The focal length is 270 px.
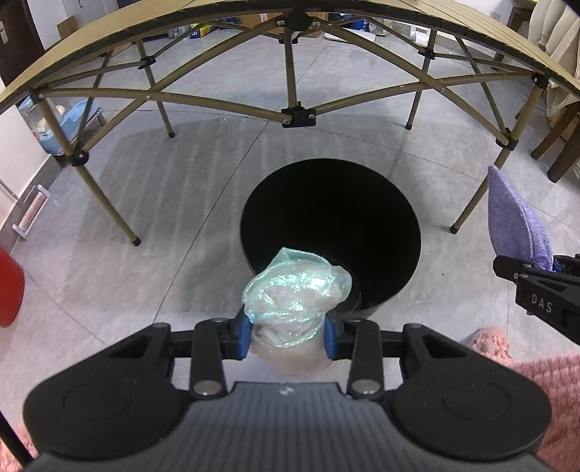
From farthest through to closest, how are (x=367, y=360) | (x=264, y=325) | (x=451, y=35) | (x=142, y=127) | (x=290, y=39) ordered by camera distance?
(x=451, y=35) → (x=142, y=127) → (x=290, y=39) → (x=264, y=325) → (x=367, y=360)

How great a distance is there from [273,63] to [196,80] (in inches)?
15.04

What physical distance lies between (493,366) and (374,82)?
1.257m

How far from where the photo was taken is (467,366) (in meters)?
0.058

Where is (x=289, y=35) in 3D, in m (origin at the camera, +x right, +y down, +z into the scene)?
(0.001, -0.378, 0.393)

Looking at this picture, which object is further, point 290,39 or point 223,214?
point 223,214

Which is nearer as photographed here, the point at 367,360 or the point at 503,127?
the point at 367,360

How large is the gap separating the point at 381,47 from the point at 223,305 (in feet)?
1.768

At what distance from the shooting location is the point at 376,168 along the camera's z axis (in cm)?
73.6

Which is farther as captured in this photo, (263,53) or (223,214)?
(263,53)

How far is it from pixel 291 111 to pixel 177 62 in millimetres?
1407

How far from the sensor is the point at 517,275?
158mm

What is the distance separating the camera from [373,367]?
0.069 metres

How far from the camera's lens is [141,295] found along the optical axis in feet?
1.846

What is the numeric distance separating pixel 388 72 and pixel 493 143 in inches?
24.29

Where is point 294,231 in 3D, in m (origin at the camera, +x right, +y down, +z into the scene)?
(0.011, -0.019, 0.486)

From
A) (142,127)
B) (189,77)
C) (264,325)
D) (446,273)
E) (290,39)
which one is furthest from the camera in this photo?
(189,77)

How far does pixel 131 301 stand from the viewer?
1.822 ft

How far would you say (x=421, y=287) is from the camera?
21.99 inches

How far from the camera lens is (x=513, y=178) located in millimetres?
734

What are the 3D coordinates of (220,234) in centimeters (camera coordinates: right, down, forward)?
(-16.3, -1.8, 63.8)

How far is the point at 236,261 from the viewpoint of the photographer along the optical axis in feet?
1.980

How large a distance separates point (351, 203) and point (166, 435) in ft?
1.363
